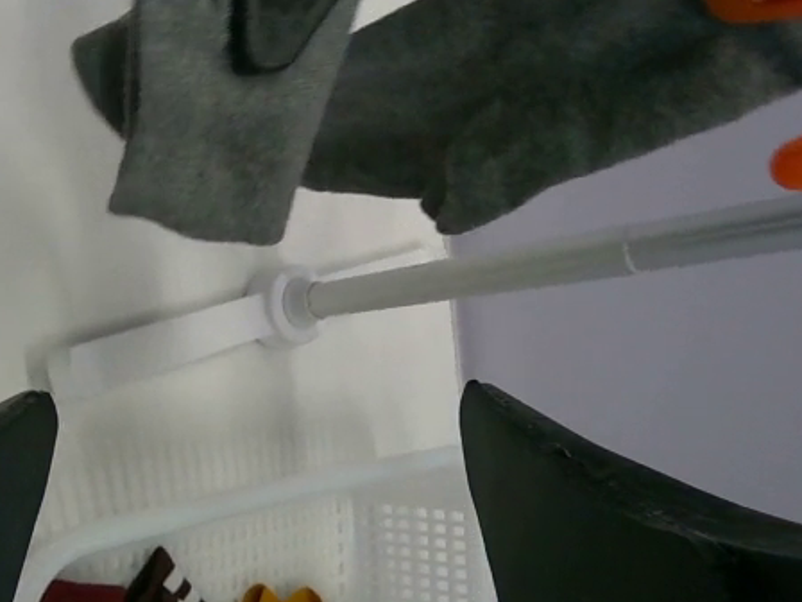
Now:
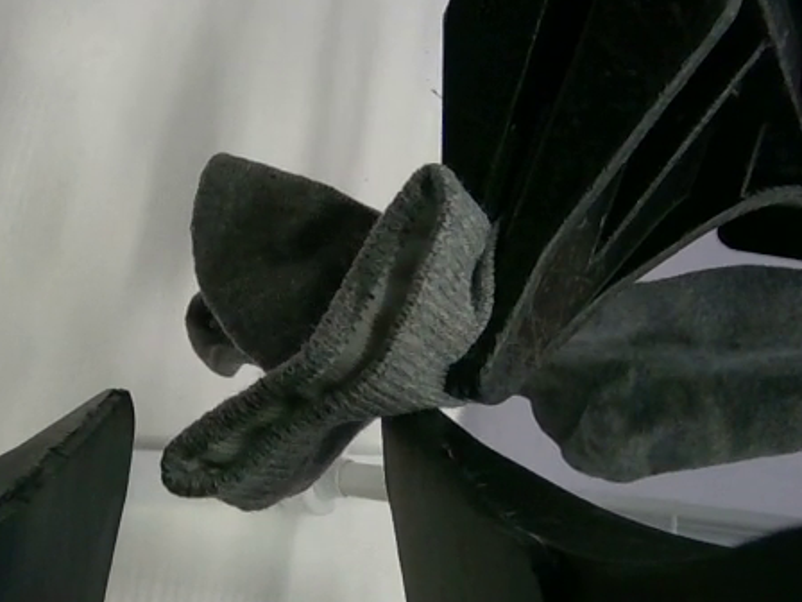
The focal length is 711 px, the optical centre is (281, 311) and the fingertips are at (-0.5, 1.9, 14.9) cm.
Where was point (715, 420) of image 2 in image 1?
[576, 127]
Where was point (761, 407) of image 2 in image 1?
[622, 96]
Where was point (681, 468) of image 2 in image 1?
[539, 190]
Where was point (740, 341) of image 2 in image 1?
out of view
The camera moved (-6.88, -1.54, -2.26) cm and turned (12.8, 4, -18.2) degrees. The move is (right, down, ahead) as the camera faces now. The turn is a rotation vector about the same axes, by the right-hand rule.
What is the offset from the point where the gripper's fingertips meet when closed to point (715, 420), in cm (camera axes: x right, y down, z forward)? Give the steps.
Same point in image 1: (576, 127)
Lens distortion: small
Without the rotation = (576, 127) rotated by (-12.8, -4, 18.2) degrees = (531, 378)
Disparity in x = 531 - 715 = -184 px
Pixels from centre = 531 - 281 = 250 px
Depth = (focal length · move right - pixels from centre · move ahead) / disparity = (711 · (-6.88) - 250 · (-2.26)) / (-184) = (-4891.68 - (-565)) / (-184) = -4326.68 / (-184) = 23.5 cm
Right of the camera ≈ 14.5 cm
Down from the camera ≈ 3.6 cm
From the fingertips = (right, down, depth) - fingertips = (14.5, 3.6, 23.5) - (-0.5, 1.9, 14.9) = (15.0, 1.7, 8.6) cm
Would the fingertips close on that exact spot? no
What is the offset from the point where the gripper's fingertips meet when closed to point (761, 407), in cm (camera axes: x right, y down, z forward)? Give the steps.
Same point in image 1: (622, 96)
Lens distortion: small
Without the rotation = (622, 96) rotated by (-12.8, -4, 18.2) degrees = (579, 364)
Disparity in x = 579 - 761 = -182 px
Pixels from centre = 579 - 281 = 298 px
Depth = (focal length · move right - pixels from centre · move ahead) / disparity = (711 · (-6.88) - 298 · (-2.26)) / (-182) = (-4891.68 - (-673.48)) / (-182) = -4218.2 / (-182) = 23.2 cm
Right of the camera ≈ 15.9 cm
Down from the camera ≈ 3.2 cm
From the fingertips = (right, down, depth) - fingertips = (15.9, 3.2, 23.2) - (-0.5, 1.9, 14.9) = (16.4, 1.3, 8.3) cm
Would the fingertips close on that exact spot? no
